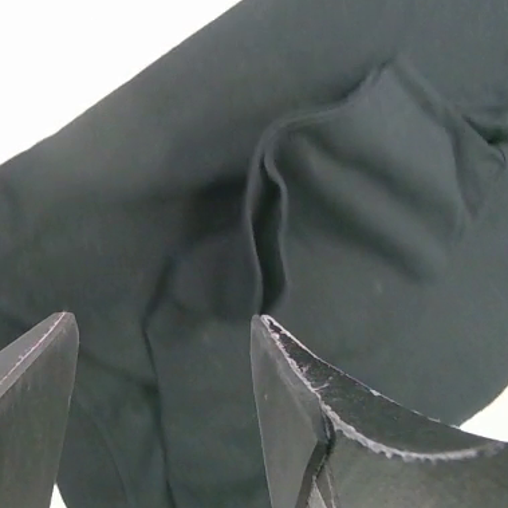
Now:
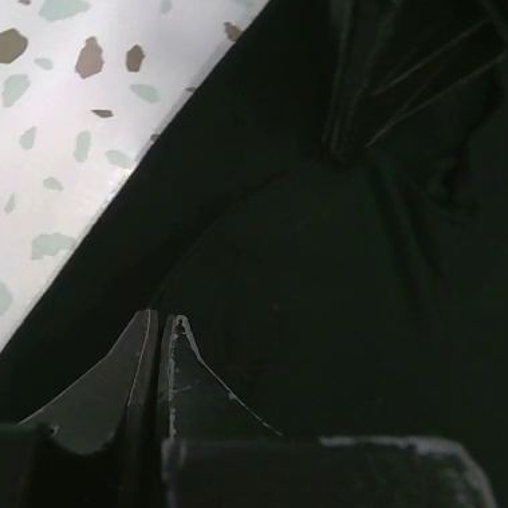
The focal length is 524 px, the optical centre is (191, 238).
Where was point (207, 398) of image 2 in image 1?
on the gripper
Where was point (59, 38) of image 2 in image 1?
out of view
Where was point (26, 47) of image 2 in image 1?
out of view
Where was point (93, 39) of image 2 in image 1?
out of view
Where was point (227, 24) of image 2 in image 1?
out of view
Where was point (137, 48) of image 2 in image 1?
out of view
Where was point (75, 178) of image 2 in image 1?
out of view
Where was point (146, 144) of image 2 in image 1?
out of view
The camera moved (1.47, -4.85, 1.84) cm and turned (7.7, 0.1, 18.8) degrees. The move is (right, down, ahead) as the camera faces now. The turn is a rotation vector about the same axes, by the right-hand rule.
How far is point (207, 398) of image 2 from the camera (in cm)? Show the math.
In image 1: it moves with the camera, so can't triangulate
Depth by eye: about 8.6 cm
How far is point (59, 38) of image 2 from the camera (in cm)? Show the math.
In image 1: out of view, so can't triangulate
Depth by eye: about 23.8 cm
